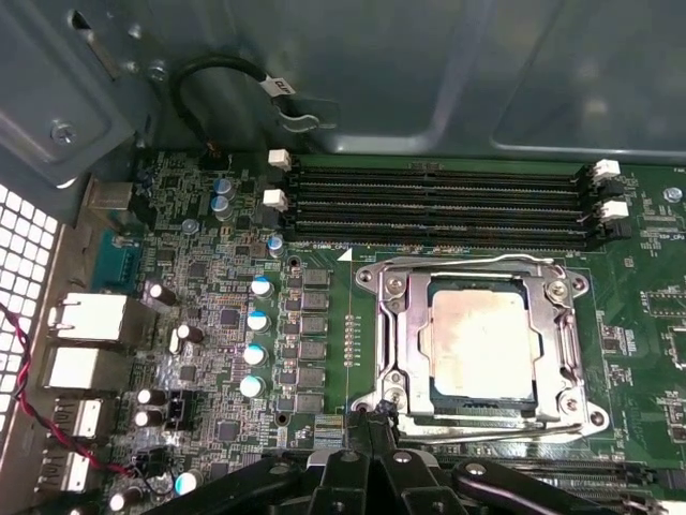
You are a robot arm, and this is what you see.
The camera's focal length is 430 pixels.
Operator: Depth estimate for the cpu, please. [cm]
Not visible? Then just say None.
Robot: About 17.4 centimetres.
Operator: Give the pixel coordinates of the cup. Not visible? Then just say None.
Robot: None
Operator: For this image, determine the depth of the point at (18,247). [cm]
Robot: About 14.0 centimetres.
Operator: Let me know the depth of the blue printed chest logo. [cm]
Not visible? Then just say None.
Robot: None
